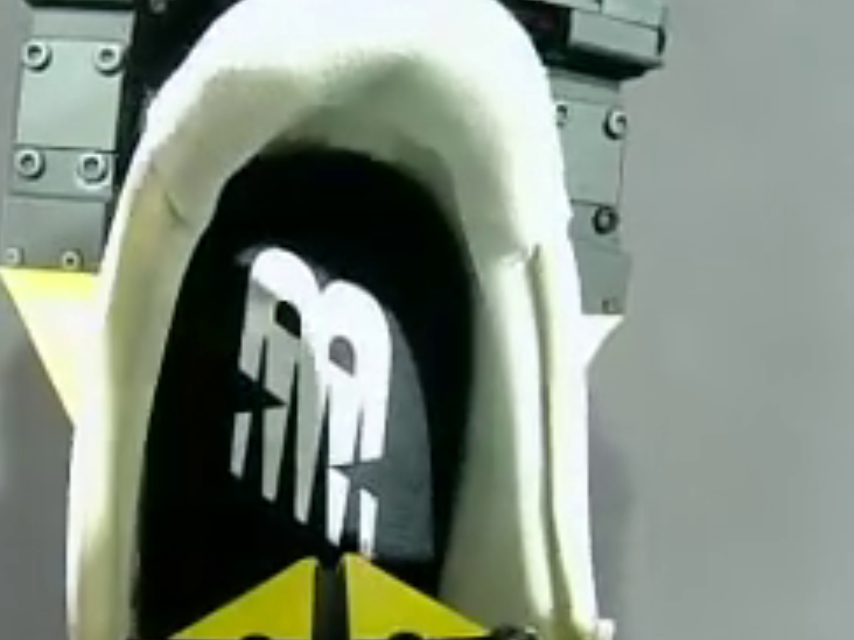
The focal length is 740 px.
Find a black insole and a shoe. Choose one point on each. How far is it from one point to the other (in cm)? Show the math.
Black insole: pixel (302, 435), depth ≈ 13.8 cm
Shoe: pixel (341, 347), depth ≈ 14.1 cm
Gap across the image ≈ 1.8 cm
Depth gap = 14.1 − 13.8 = 0.3 cm
Total distance = √(gap across the image² + depth gap²) = √(1.8² + 0.3²) = 1.8 cm
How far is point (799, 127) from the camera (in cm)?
21.1
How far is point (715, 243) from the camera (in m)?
0.20
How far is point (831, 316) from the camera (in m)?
0.20
